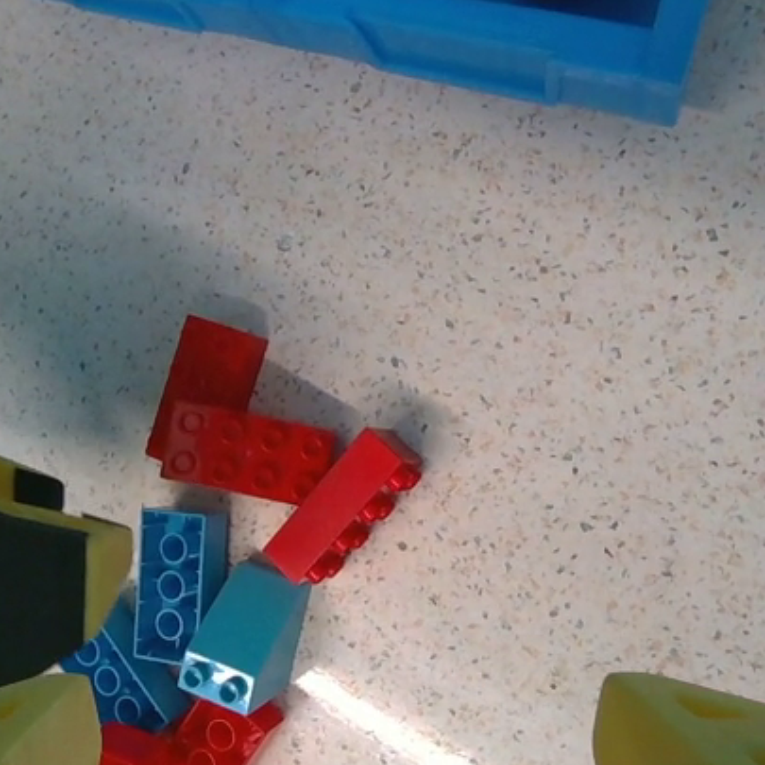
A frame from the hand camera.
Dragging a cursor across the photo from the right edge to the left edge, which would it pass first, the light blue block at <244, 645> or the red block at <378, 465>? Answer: the red block
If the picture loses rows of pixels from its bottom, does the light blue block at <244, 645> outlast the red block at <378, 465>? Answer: no
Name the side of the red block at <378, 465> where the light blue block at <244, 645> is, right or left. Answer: left
